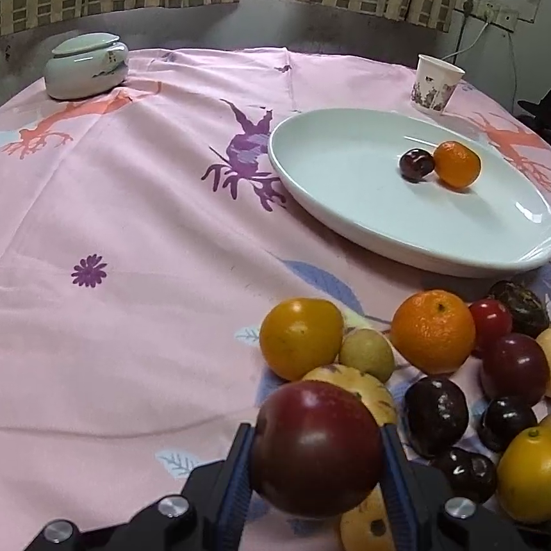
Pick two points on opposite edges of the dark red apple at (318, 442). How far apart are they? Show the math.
True span ≈ 3.9 cm
Edges: (306, 517), (329, 383)
Span in pixels = √((329 - 306)² + (517 - 383)²) = 136 px
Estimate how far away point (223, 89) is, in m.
0.459
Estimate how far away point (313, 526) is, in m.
0.145
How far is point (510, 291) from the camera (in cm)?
22.8
